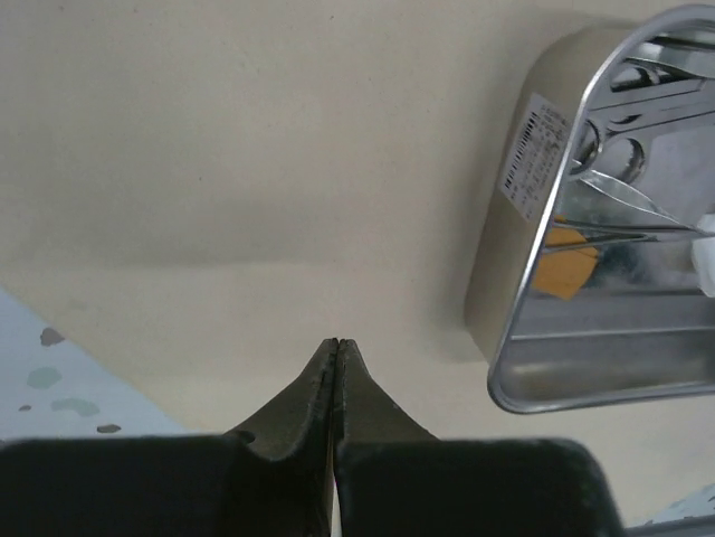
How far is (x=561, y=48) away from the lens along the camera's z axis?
15.5 centimetres

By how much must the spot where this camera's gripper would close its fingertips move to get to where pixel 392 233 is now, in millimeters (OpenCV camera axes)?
(20, -41, 35)

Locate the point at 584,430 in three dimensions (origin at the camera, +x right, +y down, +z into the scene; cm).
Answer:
(14.7, 10.6, 28.9)

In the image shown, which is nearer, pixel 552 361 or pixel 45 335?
pixel 45 335

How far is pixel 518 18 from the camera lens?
15.0 centimetres

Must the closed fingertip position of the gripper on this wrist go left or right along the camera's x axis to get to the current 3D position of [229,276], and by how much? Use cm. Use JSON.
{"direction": "left", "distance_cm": 4.7}

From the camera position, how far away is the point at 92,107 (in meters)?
0.138

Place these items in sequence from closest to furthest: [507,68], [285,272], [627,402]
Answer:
[507,68] < [285,272] < [627,402]

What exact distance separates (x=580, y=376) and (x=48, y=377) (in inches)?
9.92

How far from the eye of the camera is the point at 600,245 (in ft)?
0.687

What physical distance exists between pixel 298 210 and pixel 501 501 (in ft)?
0.487

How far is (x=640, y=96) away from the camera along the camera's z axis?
0.173m

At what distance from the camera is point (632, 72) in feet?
0.550

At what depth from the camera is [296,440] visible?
7.0 centimetres

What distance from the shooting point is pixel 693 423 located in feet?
1.033

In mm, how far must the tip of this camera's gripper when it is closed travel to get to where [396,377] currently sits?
88

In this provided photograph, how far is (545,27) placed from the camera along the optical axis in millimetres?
153

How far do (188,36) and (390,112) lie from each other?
7.0 centimetres

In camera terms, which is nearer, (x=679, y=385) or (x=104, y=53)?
(x=104, y=53)

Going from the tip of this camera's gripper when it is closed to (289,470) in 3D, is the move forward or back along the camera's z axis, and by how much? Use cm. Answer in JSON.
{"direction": "back", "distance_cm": 10.5}

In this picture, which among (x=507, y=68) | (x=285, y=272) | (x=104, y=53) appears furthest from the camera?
(x=285, y=272)

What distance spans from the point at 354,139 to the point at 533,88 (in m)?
0.068

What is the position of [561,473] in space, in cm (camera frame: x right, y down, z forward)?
(1.5, 1.5, 3.2)

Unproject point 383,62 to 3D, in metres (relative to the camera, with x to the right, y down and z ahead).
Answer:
(0.006, -0.072, 0.148)

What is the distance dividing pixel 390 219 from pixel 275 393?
0.342 ft

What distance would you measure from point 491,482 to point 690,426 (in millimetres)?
379

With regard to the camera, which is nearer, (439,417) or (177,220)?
(177,220)
